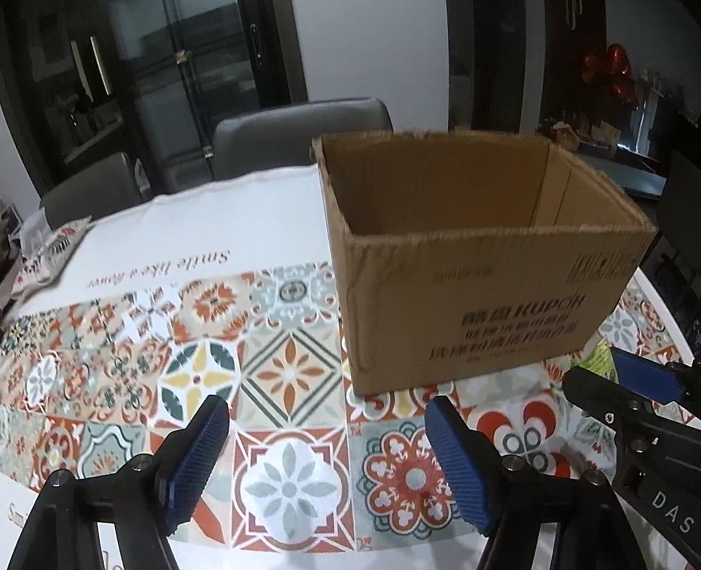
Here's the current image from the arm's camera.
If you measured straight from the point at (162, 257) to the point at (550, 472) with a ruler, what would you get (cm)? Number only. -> 53.2
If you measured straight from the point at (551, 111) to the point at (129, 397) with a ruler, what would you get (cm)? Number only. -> 281.7
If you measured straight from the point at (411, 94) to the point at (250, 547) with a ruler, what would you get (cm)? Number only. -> 144.7
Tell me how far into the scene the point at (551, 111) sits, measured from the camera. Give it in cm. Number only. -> 181.1
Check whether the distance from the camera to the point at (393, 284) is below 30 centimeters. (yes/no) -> Yes.
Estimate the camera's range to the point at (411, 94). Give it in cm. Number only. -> 114.7
